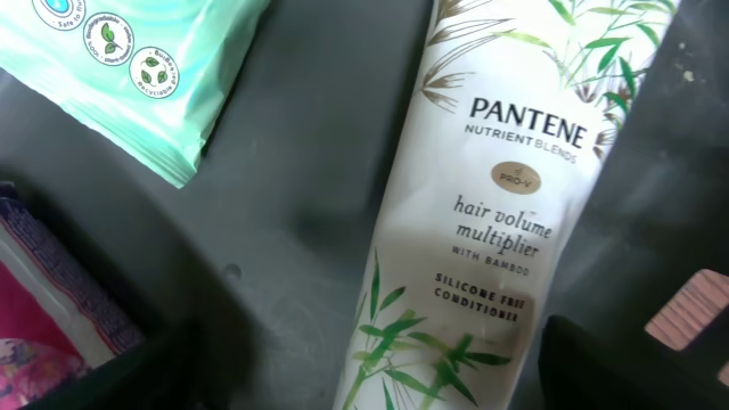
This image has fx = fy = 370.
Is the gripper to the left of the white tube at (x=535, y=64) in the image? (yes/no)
yes
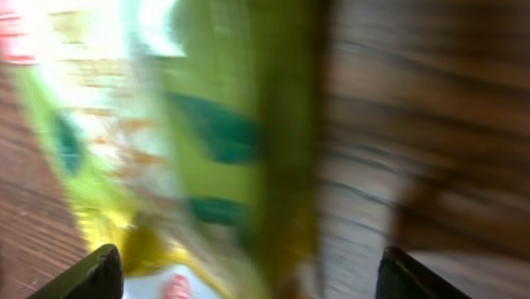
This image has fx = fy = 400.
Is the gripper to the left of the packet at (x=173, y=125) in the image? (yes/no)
no
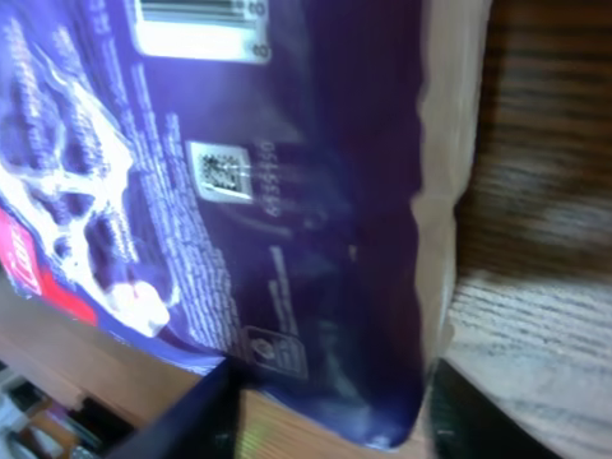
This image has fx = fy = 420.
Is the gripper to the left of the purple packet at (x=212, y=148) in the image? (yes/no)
no
